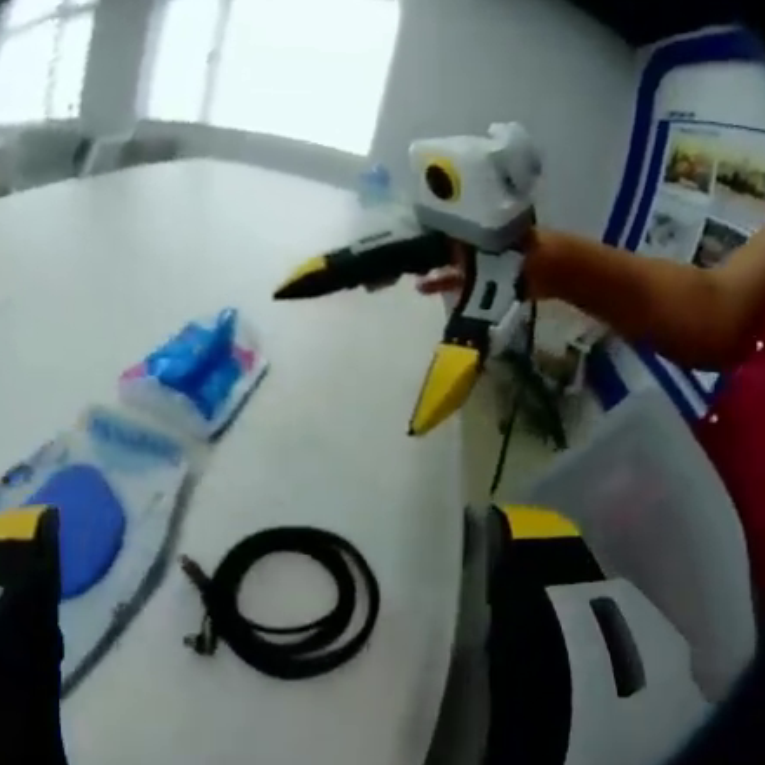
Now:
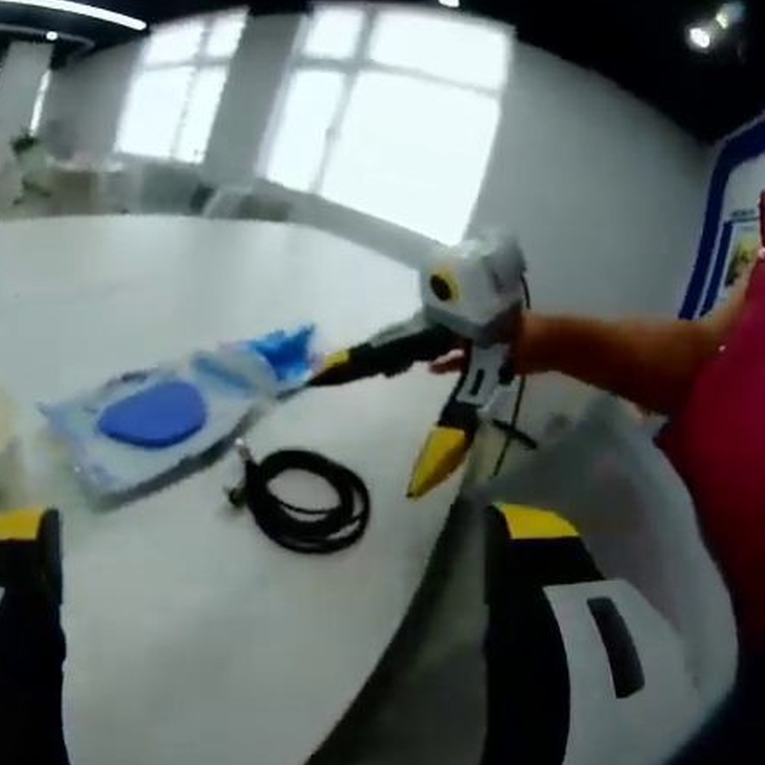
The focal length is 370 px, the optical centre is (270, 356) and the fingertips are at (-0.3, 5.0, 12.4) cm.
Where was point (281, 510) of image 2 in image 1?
[261, 638]
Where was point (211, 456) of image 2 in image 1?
[150, 584]
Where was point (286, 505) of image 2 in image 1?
[266, 629]
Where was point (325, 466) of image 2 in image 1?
[305, 539]
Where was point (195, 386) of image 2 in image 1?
[101, 471]
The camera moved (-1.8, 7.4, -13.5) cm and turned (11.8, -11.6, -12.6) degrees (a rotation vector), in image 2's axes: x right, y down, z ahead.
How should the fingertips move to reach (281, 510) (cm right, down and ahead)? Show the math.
Match in image 1: (261, 638)
Lens distortion: too large to triangulate
Depth by eye ≈ 26.2 cm
Right of the camera ≈ 0.8 cm
Down from the camera ≈ 11.6 cm
From the fingertips = (right, down, depth) - fingertips = (0.8, 11.6, 26.2) - (-0.3, 5.0, 12.4) = (1.1, 6.6, 13.8) cm
Would closing now pinch that exact spot? no
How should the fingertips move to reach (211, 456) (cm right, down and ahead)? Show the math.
Match in image 1: (150, 584)
Lens distortion: too large to triangulate
Depth by eye ≈ 30.8 cm
Right of the camera ≈ -5.1 cm
Down from the camera ≈ 8.6 cm
From the fingertips = (right, down, depth) - fingertips = (-5.1, 8.6, 30.8) - (-0.3, 5.0, 12.4) = (-4.8, 3.6, 18.4) cm
Would closing now pinch that exact spot? no
